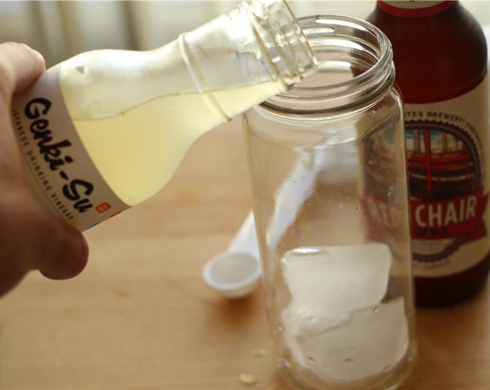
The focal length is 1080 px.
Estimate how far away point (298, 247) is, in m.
0.45
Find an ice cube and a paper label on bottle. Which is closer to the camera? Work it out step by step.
Ice cube: at (349, 341), depth ≈ 45.6 cm
Paper label on bottle: at (60, 157), depth ≈ 37.2 cm
Compare the depths: 37.2 < 45.6
Closer: paper label on bottle
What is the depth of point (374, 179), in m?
0.44
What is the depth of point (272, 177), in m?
0.44
